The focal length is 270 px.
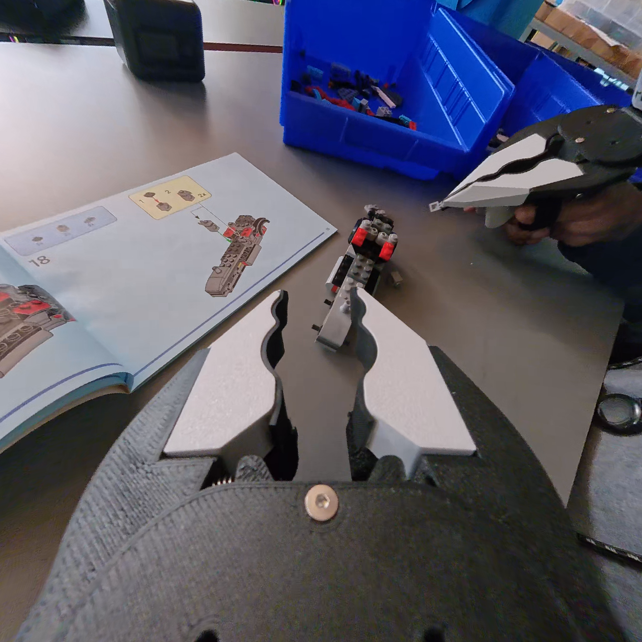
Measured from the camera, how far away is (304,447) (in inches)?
5.92

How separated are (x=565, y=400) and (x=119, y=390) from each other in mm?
318

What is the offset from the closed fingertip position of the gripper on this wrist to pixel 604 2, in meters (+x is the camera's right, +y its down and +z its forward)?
(1.043, -1.157, 0.839)

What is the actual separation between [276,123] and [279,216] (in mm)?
153

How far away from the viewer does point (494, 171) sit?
0.240m

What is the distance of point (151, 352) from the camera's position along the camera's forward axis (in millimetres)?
150

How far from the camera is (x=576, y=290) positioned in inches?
12.37

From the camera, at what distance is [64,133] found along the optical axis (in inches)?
8.30

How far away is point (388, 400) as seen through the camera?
0.246 ft

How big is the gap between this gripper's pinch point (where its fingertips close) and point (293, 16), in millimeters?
484

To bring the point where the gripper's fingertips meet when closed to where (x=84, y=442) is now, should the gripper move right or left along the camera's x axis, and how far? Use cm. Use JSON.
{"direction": "left", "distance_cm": 11.0}

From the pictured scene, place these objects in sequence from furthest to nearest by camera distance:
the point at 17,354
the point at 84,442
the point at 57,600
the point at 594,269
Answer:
the point at 594,269 > the point at 84,442 > the point at 17,354 > the point at 57,600

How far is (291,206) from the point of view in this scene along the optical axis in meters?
0.243

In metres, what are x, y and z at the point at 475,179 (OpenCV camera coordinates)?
(0.139, -0.127, 0.242)

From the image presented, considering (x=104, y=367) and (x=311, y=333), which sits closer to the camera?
(x=104, y=367)

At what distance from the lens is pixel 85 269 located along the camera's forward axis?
162 millimetres

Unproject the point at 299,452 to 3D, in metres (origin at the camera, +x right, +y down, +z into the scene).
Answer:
(-0.012, 0.073, 0.149)

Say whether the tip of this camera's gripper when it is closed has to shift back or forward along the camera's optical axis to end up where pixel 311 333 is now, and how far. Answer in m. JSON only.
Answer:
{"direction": "forward", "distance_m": 0.035}

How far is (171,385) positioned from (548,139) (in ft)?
1.132

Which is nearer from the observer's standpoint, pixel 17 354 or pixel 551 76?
pixel 17 354

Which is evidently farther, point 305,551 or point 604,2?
point 604,2

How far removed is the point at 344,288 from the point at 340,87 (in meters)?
0.374

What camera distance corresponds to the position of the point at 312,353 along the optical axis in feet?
0.590

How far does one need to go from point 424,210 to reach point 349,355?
0.215m

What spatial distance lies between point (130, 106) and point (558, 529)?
38.0 cm

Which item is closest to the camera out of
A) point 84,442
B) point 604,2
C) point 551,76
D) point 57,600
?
point 57,600

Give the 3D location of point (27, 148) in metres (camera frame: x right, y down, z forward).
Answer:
(-0.211, -0.124, 0.194)
